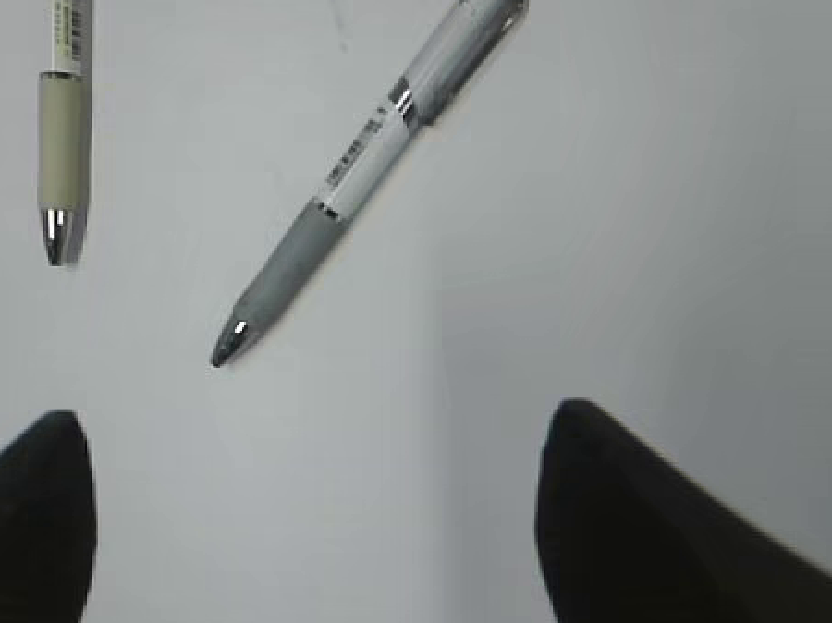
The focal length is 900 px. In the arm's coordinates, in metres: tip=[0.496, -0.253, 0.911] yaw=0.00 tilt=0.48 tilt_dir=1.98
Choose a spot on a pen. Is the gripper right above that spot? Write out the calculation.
Pen: at (494, 0)
Where the gripper would land: (404, 385)
Error right in the picture ~ 0.024 m
Error up in the picture ~ 0.100 m
Picture right, in the arm's axes = (cos(yaw), sin(yaw)) = (cos(0.00), sin(0.00)) = (1.000, 0.000)
Picture up, in the arm's axes = (-sin(yaw), cos(yaw)) = (0.000, 1.000)
Move = error right * picture right + error up * picture up = 0.024 * (1.000, 0.000) + 0.100 * (0.000, 1.000) = (0.024, 0.100) m
Target = tip + move = (0.496, -0.253) + (0.024, 0.100) = (0.520, -0.153) m
Length of the move = sqrt(0.024**2 + 0.100**2) = 0.103 m
Lined up (within 0.02 m)? 0.103 >= 0.02, so no
